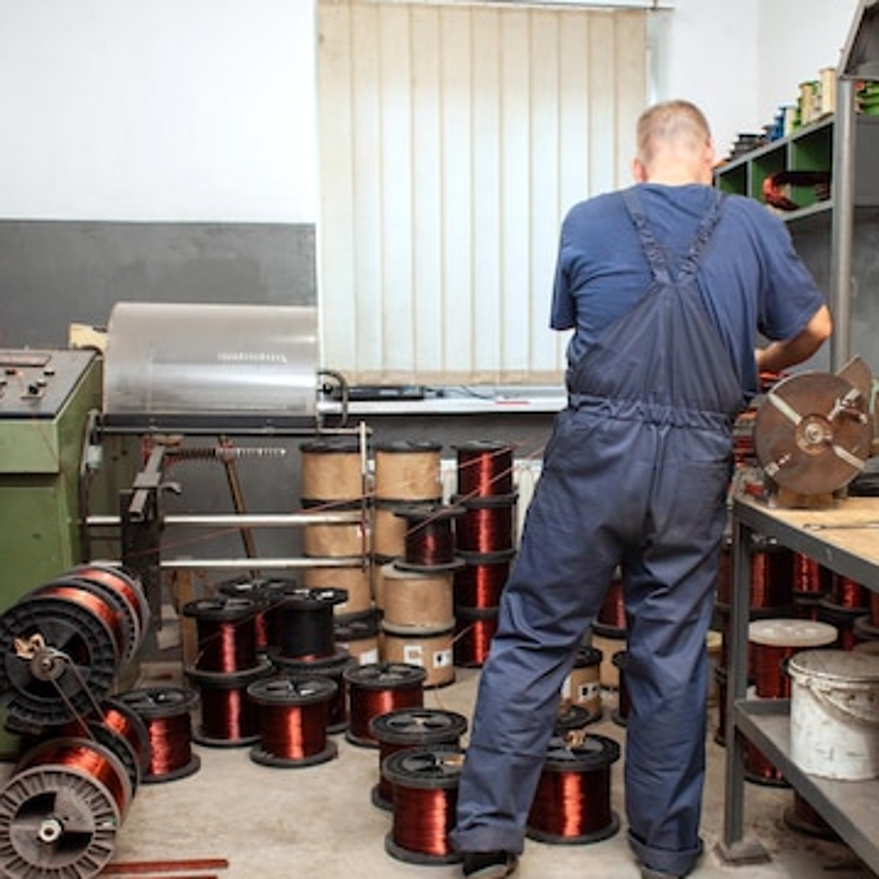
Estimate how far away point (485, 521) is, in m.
4.668
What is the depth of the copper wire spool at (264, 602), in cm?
442.6
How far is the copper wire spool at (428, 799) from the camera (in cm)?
316.4
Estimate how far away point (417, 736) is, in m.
3.527
